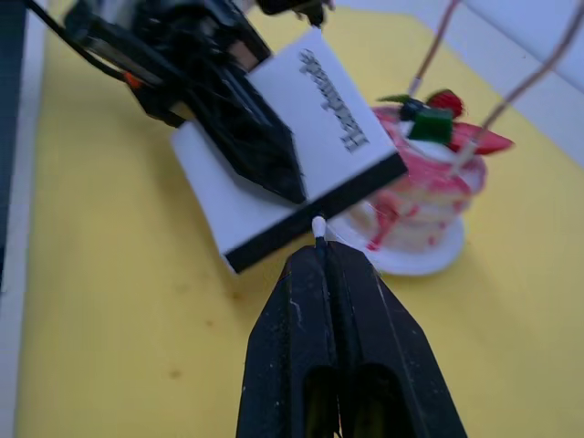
What's the distance from my viewpoint to the matchbox at (321, 137)?
Answer: That's 13.8 centimeters.
Which is further off, the spot at (71, 40) or the spot at (462, 262)?
Answer: The spot at (462, 262) is further.
How far into the scene is the spot at (37, 269), counting from the camera?
Answer: 17.4 centimeters.
Depth to the spot at (456, 166), please.
Answer: Estimated at 18.7 centimeters.
Range to the spot at (168, 320)?
Answer: Maybe 17.4 centimeters.
Please tell me the depth of the spot at (147, 64) as seen from the camera.
Answer: 13.0 centimeters from the camera.
Work out how far the spot at (168, 320) is from the matchbox at (321, 137).
Answer: The distance is about 11.5 centimeters.
How far is the spot at (227, 201) from where the picture was taken?
Answer: The depth is 14.4 centimeters.
